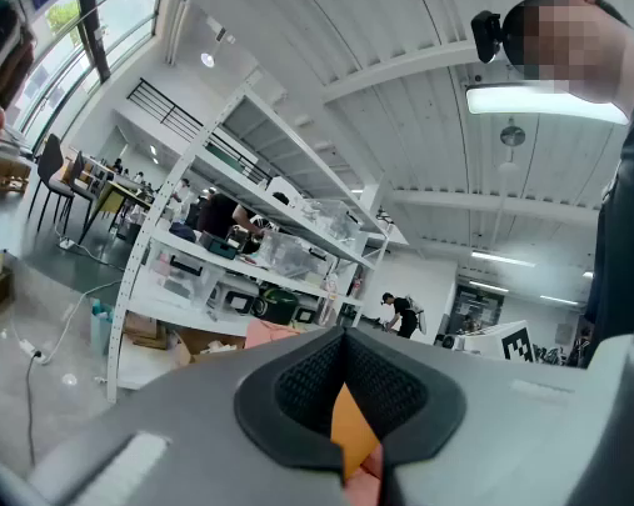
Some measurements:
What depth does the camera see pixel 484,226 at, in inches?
99.0 inches.
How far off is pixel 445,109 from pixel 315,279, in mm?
1969 millimetres.
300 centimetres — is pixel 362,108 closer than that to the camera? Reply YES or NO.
YES.
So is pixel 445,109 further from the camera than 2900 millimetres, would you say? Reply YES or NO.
NO.
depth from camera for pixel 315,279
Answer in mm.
1515 millimetres.
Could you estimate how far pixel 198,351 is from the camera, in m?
1.071 metres.
